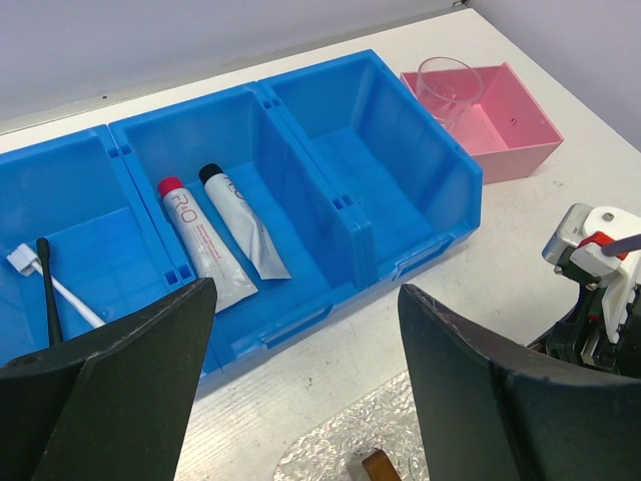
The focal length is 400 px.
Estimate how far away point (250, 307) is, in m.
0.40
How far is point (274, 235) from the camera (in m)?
0.45
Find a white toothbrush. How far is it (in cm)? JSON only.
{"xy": [23, 258], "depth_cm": 37.8}
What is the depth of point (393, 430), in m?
0.37
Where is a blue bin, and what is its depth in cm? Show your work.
Position in the image: (67, 189)
Opposite edges: (21, 149), (80, 298)
Apparent size = √((80 − 21)² + (298 − 149)²) = 160 px
Physical size ≈ 14.5 cm
Distance = focal length × physical size / apparent size = 400 × 14.5 / 160 = 36.2 cm
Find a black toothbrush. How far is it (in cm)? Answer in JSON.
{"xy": [41, 245], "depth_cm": 38.3}
